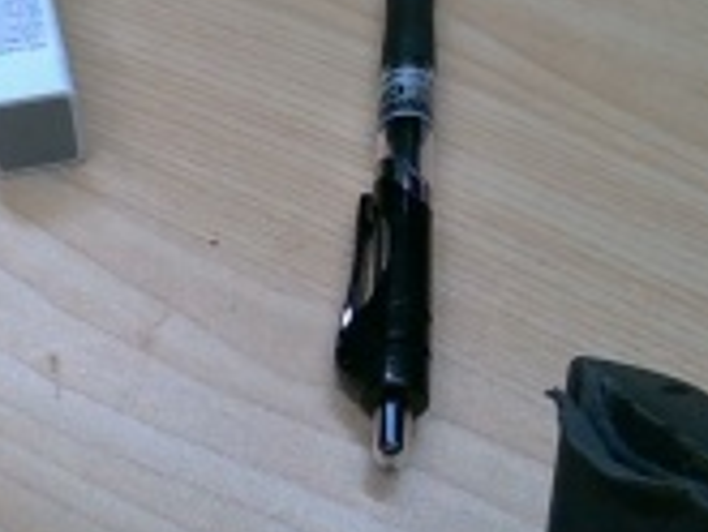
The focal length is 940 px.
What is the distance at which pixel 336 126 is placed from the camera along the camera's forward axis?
0.211 metres

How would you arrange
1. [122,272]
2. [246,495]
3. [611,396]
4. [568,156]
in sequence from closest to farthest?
[611,396] → [246,495] → [122,272] → [568,156]

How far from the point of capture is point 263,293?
0.178 metres

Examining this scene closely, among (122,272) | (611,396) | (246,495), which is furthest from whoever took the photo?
(122,272)

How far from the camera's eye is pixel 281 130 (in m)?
0.208

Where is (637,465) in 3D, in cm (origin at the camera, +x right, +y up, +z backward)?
(2.4, -1.7, -8.5)

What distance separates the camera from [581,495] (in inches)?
3.52

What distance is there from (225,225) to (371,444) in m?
0.056

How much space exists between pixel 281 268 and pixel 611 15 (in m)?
0.114

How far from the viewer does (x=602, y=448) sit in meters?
0.089

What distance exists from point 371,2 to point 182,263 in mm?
96

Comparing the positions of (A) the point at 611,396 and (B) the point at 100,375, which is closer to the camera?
(A) the point at 611,396

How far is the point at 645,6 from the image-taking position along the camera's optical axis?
24.9 cm

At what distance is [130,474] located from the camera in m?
0.149

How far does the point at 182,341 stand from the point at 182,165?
46mm

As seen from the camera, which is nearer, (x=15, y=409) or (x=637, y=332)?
(x=15, y=409)

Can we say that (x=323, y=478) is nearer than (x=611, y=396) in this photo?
No

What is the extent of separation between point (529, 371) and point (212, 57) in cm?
10.5

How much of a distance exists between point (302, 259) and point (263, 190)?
0.020 metres

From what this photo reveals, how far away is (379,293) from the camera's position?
0.170m

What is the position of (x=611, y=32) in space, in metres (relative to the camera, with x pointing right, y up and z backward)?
(0.059, 0.054, -0.242)

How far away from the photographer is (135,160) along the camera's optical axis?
19.8 cm

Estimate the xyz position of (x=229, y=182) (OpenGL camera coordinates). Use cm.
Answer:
(-2.6, 1.7, -19.6)
